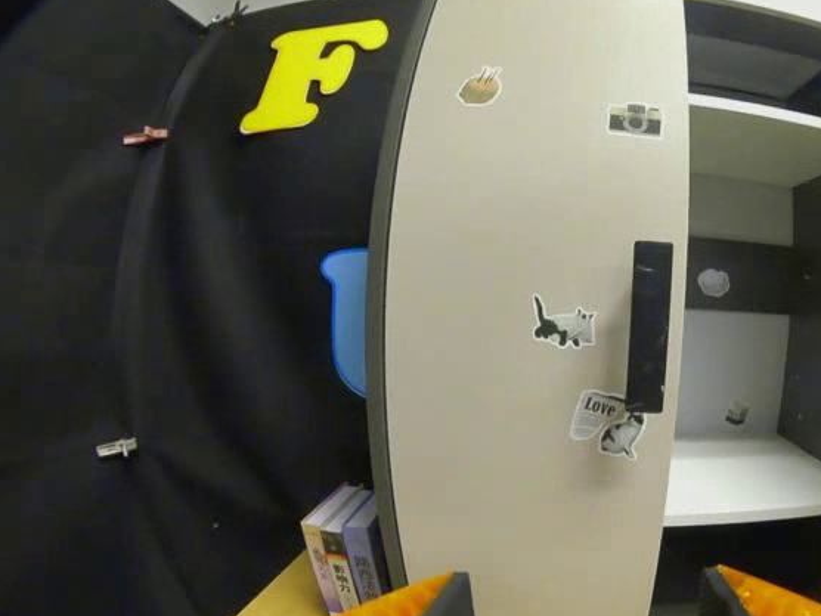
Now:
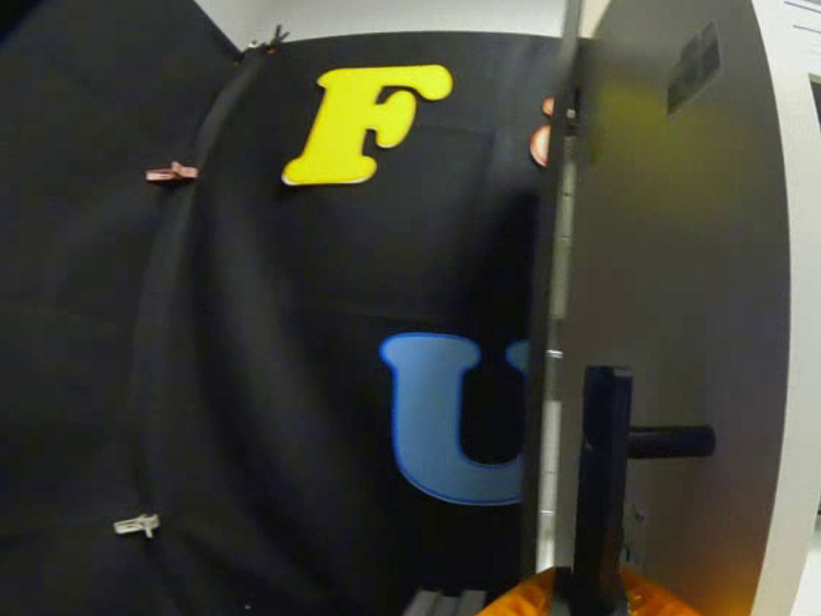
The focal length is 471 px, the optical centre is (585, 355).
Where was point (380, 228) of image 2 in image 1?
[325, 162]
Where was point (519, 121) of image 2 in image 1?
hidden
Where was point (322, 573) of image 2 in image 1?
[278, 471]
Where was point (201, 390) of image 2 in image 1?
[176, 316]
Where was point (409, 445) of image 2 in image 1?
[346, 351]
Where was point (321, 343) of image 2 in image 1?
[274, 266]
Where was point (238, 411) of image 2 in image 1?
[206, 331]
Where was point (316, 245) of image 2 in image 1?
[270, 185]
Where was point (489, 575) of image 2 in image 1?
hidden
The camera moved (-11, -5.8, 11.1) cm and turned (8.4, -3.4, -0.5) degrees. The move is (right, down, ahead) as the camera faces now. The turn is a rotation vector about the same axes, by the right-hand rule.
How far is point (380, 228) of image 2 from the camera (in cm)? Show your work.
Same point in image 1: (325, 162)
Lens distortion: too large to triangulate
Depth ≈ 65.8 cm
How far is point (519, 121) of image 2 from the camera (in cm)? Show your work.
Same point in image 1: hidden, so can't triangulate
Depth ≈ 69.8 cm
